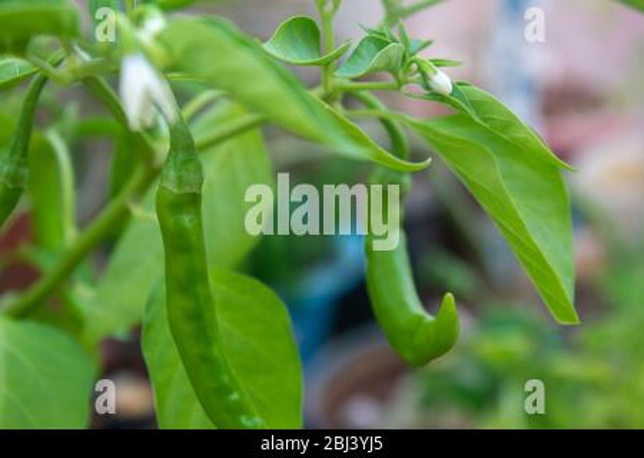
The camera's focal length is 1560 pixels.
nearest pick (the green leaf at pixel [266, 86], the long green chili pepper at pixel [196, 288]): green leaf
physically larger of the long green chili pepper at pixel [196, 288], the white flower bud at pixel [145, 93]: long green chili pepper
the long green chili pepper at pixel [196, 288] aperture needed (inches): 0.5
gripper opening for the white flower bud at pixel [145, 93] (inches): 0.5
